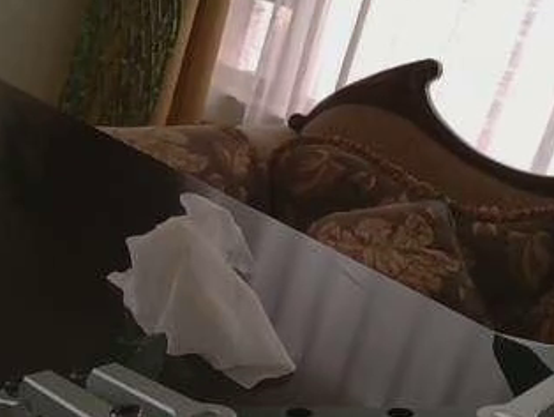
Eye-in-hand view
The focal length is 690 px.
- depth margin the spot at pixel [300, 2] over the spot at pixel [496, 128]: 0.37 meters
- the spot at pixel [272, 110] camera distance: 2.72 meters
- camera depth of the spot at pixel [25, 159]: 0.53 meters
- the spot at pixel [344, 212] distance to camera: 1.51 meters
- deeper of the spot at pixel [387, 175] and the spot at pixel [246, 386]: the spot at pixel [387, 175]
- the spot at pixel [496, 128]–the spot at pixel [272, 110] distance: 0.90 meters
- the spot at pixel [300, 2] → the spot at pixel [344, 212] length: 1.33 meters
